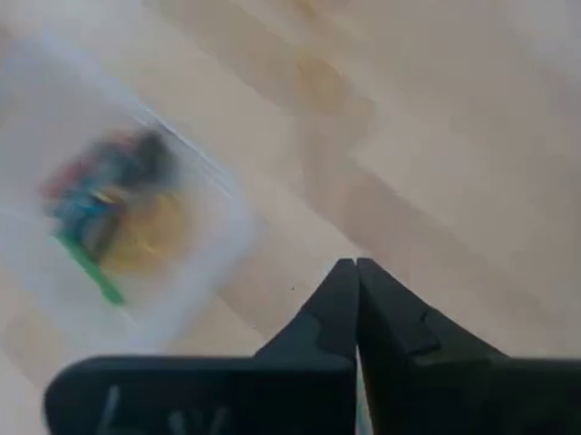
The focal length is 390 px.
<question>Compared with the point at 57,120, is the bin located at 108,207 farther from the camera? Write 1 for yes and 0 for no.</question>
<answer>0</answer>
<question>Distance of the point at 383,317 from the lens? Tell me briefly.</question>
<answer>Depth: 0.07 m.</answer>
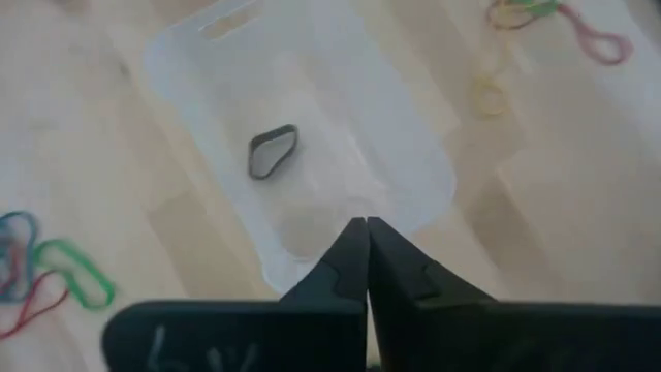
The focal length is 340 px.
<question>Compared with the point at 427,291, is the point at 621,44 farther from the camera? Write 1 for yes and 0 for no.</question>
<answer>1</answer>
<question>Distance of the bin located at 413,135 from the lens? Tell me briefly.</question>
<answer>Depth: 0.30 m.</answer>
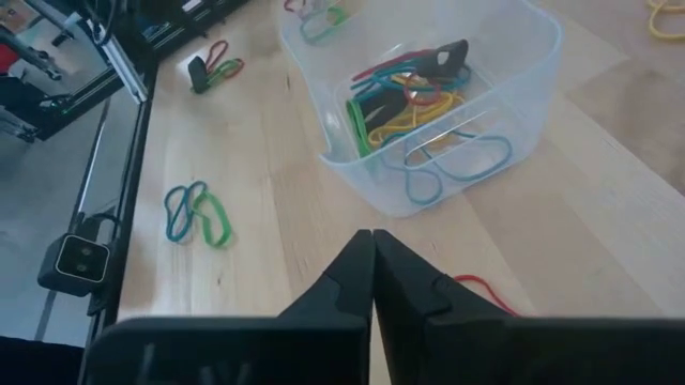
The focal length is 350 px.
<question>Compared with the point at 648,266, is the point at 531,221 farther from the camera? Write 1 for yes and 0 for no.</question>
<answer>1</answer>
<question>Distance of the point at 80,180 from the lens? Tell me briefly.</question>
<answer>Depth: 2.55 m.</answer>
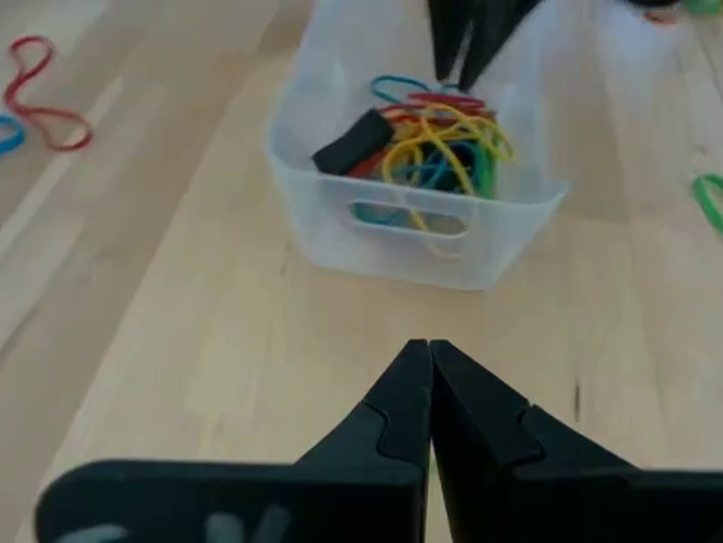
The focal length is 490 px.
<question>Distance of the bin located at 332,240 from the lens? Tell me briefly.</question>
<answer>Depth: 0.26 m.</answer>
